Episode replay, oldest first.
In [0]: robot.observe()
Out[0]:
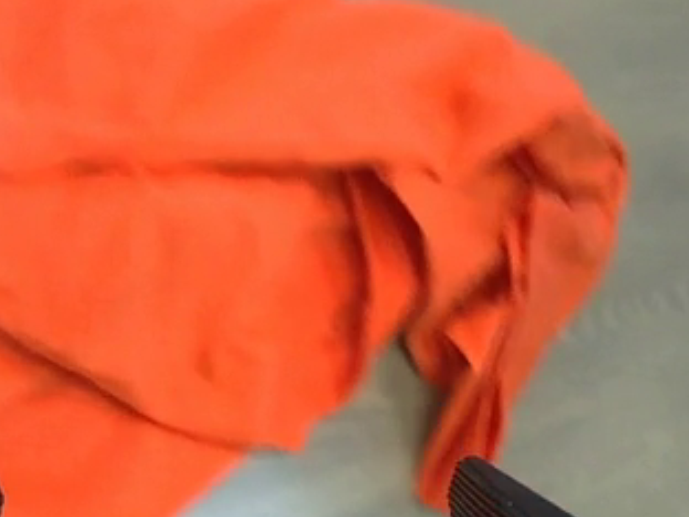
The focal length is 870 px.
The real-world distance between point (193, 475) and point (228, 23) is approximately 167 millimetres.
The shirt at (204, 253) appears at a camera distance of 297 millimetres.
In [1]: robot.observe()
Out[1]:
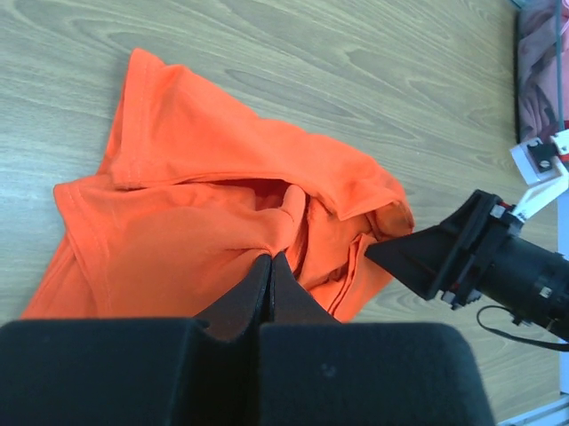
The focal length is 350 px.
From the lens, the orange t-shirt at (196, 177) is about 264 millimetres away.
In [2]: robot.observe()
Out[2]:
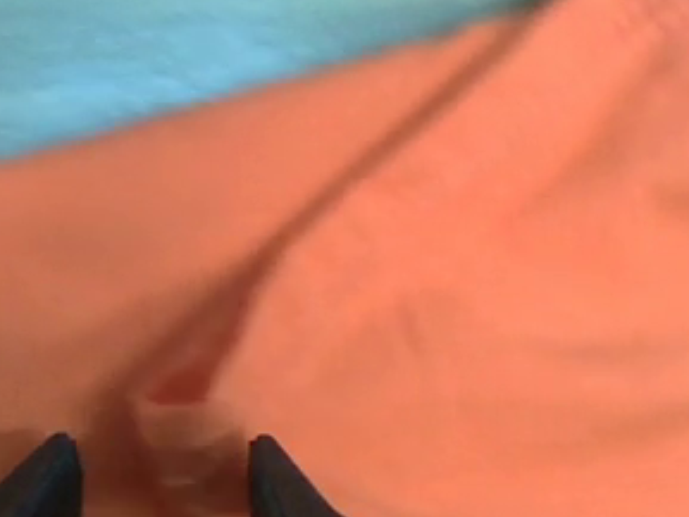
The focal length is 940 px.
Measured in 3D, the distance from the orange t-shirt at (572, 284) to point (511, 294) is 15 millimetres.
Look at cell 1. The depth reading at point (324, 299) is 322 millimetres.
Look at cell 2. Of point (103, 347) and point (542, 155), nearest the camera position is point (103, 347).
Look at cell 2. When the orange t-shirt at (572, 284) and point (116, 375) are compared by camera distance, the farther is the orange t-shirt at (572, 284).
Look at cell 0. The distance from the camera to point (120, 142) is 278 millimetres.
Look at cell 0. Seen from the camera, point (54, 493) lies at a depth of 282 millimetres.
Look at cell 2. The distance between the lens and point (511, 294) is 187 millimetres.
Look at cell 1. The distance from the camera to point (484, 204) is 271 millimetres.
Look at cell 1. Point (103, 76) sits 261 millimetres from the camera.
